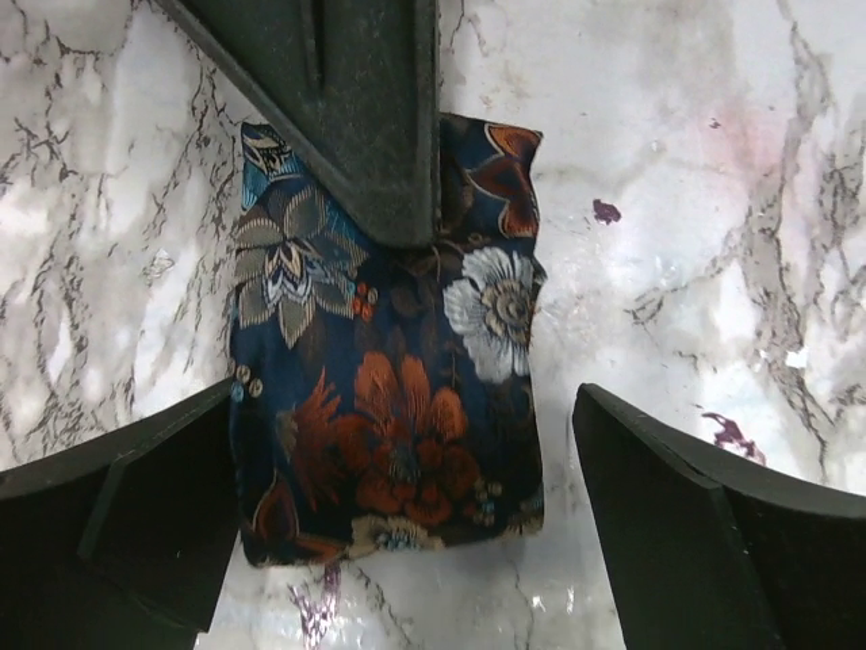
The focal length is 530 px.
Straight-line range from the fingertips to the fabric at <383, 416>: 5.2 centimetres.
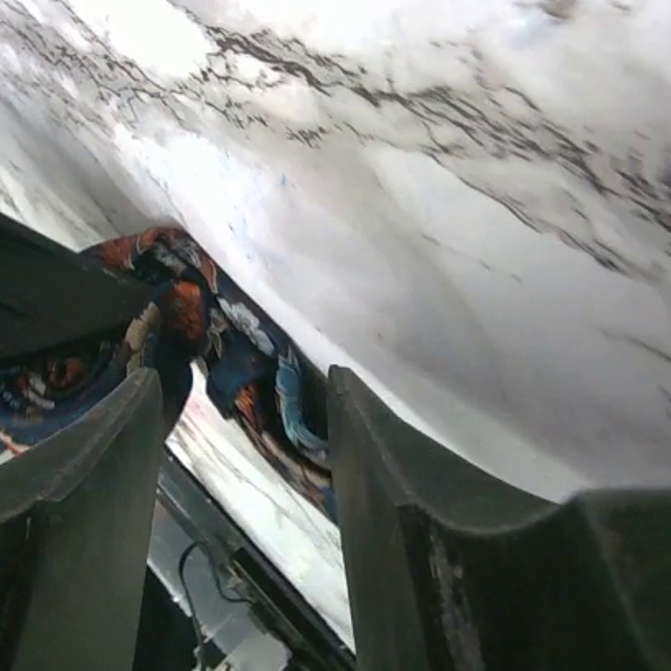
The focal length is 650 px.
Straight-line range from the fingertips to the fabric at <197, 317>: 5.7 centimetres.
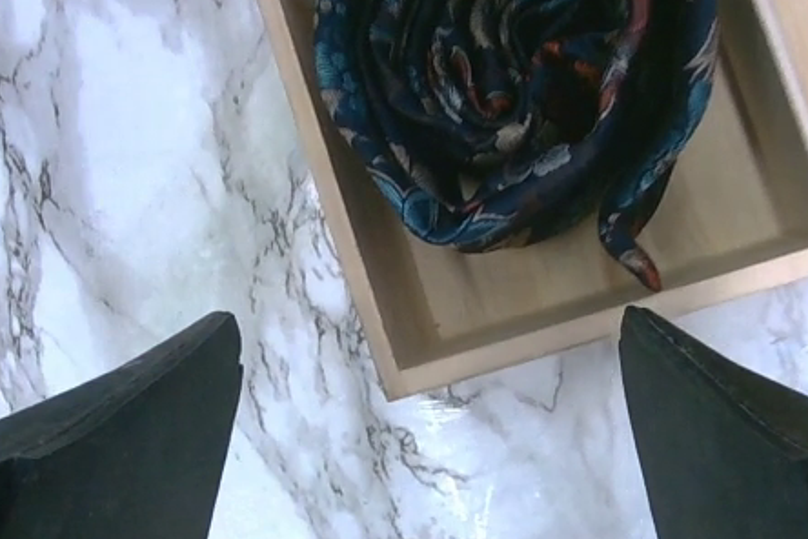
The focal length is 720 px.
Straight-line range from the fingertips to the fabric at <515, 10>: 8.1 centimetres.
